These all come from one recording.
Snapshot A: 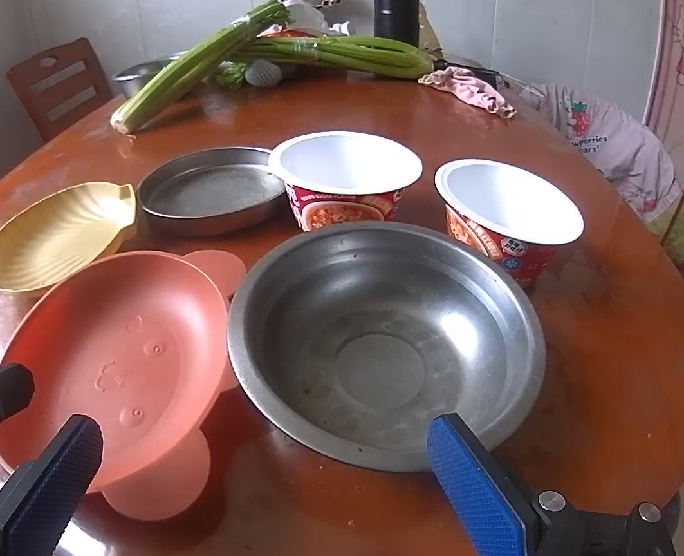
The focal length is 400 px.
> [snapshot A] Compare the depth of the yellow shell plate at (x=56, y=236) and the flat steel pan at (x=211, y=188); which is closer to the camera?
yellow shell plate
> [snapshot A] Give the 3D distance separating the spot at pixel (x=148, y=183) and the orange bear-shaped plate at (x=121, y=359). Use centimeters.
19.1
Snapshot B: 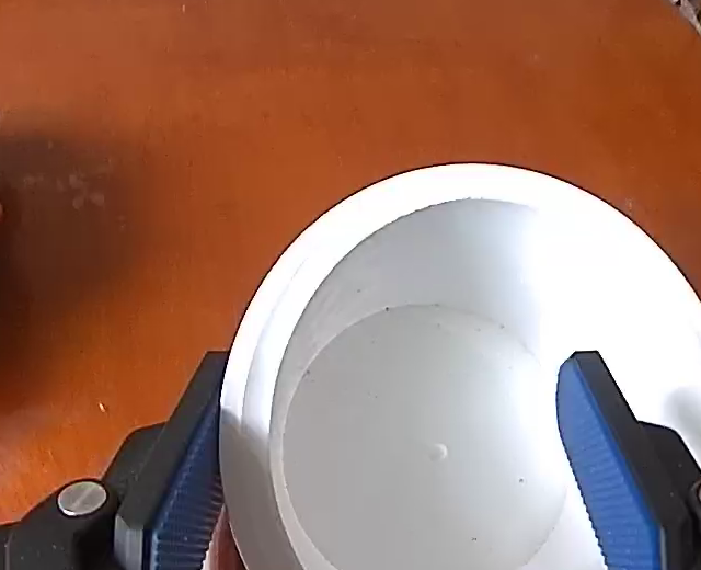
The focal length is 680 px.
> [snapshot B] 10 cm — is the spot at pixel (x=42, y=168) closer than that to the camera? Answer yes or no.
No
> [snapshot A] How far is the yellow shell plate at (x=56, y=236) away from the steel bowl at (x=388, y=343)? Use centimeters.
28.9
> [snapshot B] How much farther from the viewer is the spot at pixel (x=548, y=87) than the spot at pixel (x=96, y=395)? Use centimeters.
15.4
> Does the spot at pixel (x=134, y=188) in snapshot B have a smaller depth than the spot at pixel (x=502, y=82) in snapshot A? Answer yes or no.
Yes
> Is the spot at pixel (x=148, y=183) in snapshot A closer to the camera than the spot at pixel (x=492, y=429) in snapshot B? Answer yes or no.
No
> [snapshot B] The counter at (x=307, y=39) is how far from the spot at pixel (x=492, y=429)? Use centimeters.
29.4
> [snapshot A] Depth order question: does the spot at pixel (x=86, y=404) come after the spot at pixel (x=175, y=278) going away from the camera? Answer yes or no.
No
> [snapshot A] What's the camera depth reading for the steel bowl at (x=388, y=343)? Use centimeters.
21.5
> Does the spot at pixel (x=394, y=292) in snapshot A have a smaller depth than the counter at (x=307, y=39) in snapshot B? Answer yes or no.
Yes
